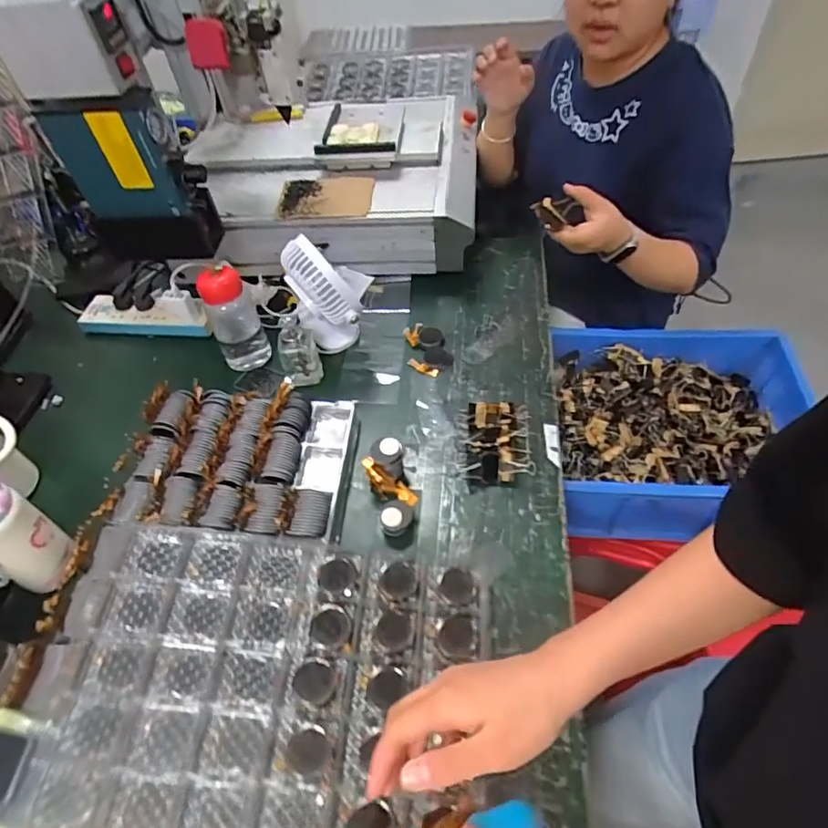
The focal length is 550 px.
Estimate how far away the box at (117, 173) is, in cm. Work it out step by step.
Edges: (33, 105), (213, 255)
Real size ≈ 36.0 cm
Apparent size = √((213 − 33)² + (255 − 105)²) = 234 px
Depth = focal length × real size ÷ apparent size = 550 × 36.0 ÷ 234 = 84.6 cm
